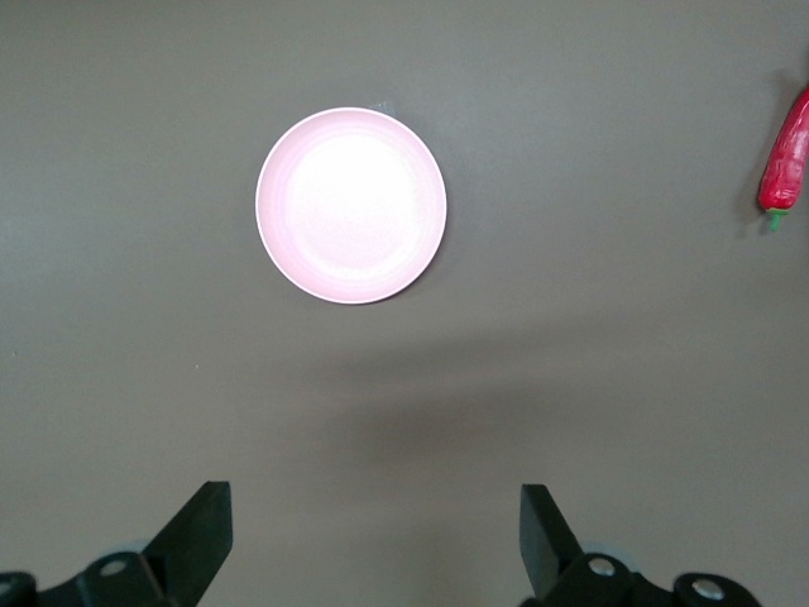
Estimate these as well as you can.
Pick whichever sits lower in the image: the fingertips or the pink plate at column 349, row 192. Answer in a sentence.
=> In the image, the fingertips appear lower than the pink plate at column 349, row 192.
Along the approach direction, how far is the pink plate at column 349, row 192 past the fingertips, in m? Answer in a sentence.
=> Along the tool axis, the pink plate at column 349, row 192 sits beyond the tool tip by 0.36 metres.
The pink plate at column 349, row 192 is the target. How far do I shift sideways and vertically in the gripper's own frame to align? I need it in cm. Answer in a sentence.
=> To center the pink plate at column 349, row 192 on the tool axis, the gripper moves 5 centimetres to the left and 15 centimetres up.
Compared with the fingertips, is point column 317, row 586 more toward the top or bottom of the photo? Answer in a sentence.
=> Point column 317, row 586 is closer to the bottom edge than the fingertips.
